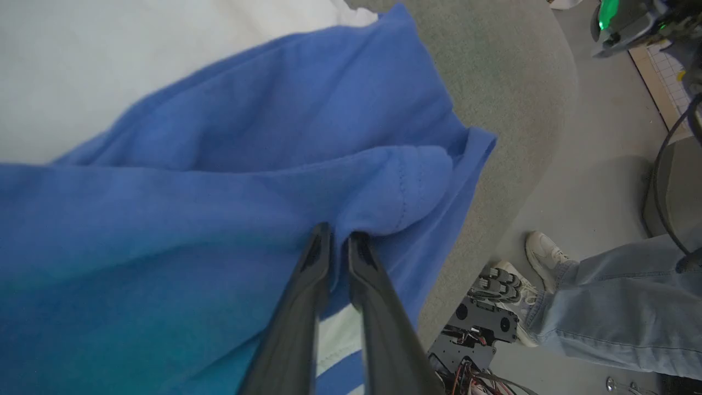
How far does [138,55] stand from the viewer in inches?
3.85

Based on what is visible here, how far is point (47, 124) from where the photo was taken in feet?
0.272

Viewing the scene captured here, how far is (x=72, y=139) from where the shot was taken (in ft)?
0.287

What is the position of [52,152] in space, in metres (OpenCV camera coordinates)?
(-0.098, -0.013, 0.085)

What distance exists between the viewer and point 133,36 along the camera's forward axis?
97mm

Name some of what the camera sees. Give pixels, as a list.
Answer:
- rolled cuff [406, 187]
- white shoe [542, 258]

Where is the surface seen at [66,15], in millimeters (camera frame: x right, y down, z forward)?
(-96, -60, 85)

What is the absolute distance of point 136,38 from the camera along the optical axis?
98 mm

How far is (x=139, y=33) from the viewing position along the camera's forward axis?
9.8cm

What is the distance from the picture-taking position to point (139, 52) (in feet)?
0.321

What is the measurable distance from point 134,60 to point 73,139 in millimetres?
35

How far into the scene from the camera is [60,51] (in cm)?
8.5
